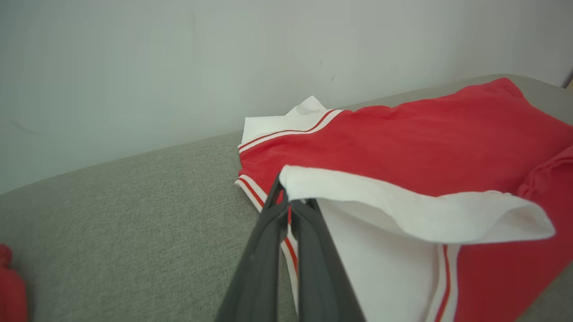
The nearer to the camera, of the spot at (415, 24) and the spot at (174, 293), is the spot at (174, 293).
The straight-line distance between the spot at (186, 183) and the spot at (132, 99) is 24 cm.
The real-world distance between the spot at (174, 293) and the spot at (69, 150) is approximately 38 cm.
